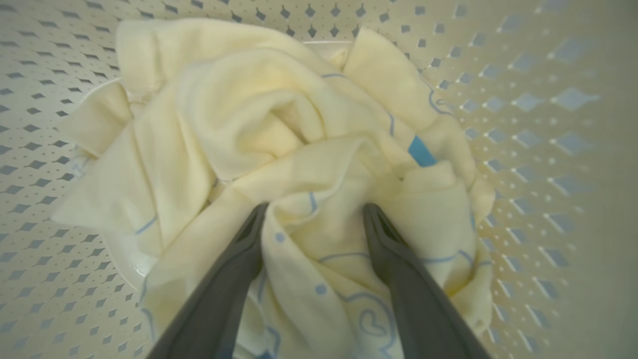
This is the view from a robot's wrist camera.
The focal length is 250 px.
Q: How do the point at (x=121, y=251) and the point at (x=63, y=338) compare, which is closer to the camera?
A: the point at (x=63, y=338)
Q: What depth does the camera see the point at (x=72, y=273) at? (in centimetres) No need to be exact. Don't use digits.
A: seventeen centimetres
Q: What is the distance between the camera and the point at (x=58, y=284)? (in centimetres) No need to be exact. Don't use digits.
A: sixteen centimetres
